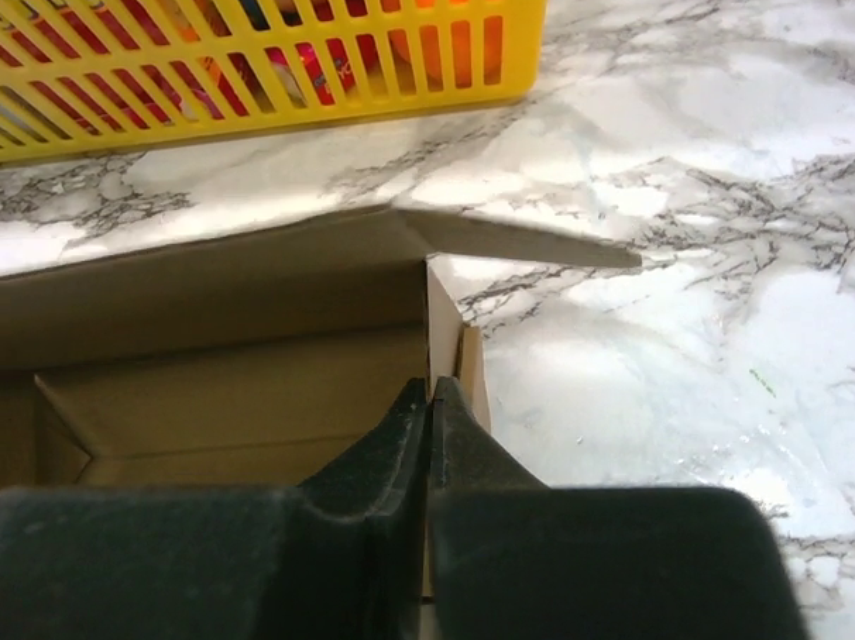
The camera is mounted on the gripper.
Operator: To move the basket at x=114, y=62 closer to the middle of the picture, which way would it have to go, right or left?
Robot: Right
Operator: Suppose someone pokes the brown cardboard paper box at x=236, y=358 so it slides left in the picture; does it go toward the centre or away from the centre of the frame?
Robot: Away from the centre
